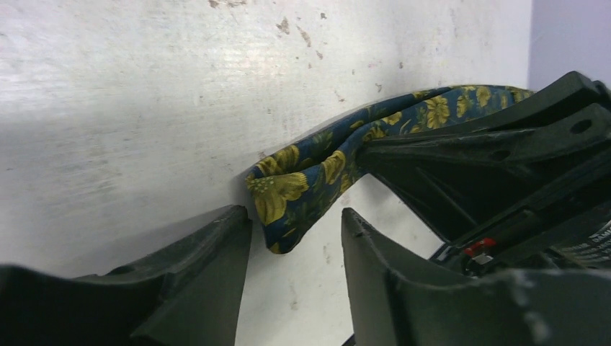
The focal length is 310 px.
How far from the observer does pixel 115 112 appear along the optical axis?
0.364ft

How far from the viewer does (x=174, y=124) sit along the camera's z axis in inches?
4.97

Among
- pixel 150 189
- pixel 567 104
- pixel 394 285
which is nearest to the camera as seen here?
pixel 394 285

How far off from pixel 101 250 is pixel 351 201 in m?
0.152

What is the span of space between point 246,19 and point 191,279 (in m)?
0.120

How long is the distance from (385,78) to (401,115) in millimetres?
31

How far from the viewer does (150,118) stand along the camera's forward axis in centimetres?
12.0

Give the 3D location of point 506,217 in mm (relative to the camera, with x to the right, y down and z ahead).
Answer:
(107, 21, 163)

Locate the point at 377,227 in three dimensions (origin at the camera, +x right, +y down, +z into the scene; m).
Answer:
(0.059, 0.040, 0.249)

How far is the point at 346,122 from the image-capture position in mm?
198

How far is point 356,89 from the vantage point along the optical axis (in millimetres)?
210

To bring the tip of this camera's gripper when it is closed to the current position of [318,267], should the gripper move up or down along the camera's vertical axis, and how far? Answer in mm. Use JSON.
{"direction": "down", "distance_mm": 41}

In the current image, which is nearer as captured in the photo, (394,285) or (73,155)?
(394,285)

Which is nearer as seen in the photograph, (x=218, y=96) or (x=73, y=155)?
(x=73, y=155)

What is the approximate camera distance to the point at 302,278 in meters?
0.190

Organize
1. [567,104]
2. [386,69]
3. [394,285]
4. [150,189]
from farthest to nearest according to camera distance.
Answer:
[386,69] → [567,104] → [150,189] → [394,285]

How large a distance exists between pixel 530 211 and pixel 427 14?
0.197 metres

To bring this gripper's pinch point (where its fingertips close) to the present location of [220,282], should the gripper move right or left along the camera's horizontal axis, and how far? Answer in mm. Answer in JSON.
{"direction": "left", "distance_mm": 21}

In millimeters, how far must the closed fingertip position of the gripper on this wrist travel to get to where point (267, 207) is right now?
15

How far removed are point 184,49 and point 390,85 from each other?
0.163 metres

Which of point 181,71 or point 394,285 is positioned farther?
point 181,71

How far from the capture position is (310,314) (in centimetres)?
20.0

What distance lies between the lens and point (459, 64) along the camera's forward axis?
0.333 metres

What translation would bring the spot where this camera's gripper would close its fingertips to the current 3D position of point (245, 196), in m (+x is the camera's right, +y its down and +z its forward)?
(-0.024, -0.007, 0.006)

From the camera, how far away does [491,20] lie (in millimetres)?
394

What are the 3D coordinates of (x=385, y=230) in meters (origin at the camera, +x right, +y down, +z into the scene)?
(0.068, 0.044, 0.257)

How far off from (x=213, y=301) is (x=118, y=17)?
102 millimetres
